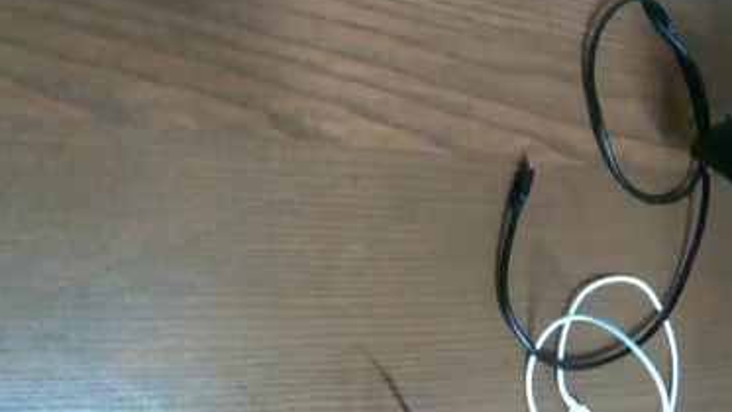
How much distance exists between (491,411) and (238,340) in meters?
0.157

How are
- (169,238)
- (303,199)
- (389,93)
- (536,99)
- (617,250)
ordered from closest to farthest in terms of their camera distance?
1. (169,238)
2. (303,199)
3. (389,93)
4. (536,99)
5. (617,250)

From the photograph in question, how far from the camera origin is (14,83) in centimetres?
25.4

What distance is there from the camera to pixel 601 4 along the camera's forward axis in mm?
424

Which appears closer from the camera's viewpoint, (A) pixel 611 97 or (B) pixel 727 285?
(A) pixel 611 97

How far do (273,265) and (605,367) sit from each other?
0.232 m

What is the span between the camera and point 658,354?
432 mm

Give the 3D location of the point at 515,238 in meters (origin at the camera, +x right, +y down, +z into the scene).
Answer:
(0.086, 0.019, 0.378)

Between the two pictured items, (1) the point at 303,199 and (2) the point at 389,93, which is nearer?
(1) the point at 303,199

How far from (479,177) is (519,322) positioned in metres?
0.088

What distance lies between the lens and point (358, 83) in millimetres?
333

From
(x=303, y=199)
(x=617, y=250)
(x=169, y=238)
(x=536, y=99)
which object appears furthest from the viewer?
(x=617, y=250)

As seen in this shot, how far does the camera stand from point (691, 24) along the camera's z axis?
46.7 cm

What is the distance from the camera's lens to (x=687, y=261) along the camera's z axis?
450 mm

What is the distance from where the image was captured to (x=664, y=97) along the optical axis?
44.8cm

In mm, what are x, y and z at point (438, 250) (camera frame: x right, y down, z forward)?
(39, 24, 352)

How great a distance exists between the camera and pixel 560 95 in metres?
0.402

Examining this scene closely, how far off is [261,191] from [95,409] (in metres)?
0.123

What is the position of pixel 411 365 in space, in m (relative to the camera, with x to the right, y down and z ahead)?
(0.023, 0.085, 0.340)

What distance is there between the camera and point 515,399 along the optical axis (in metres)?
0.373

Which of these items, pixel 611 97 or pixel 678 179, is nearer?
pixel 611 97

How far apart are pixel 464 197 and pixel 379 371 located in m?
0.107

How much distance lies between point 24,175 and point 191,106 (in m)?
0.078
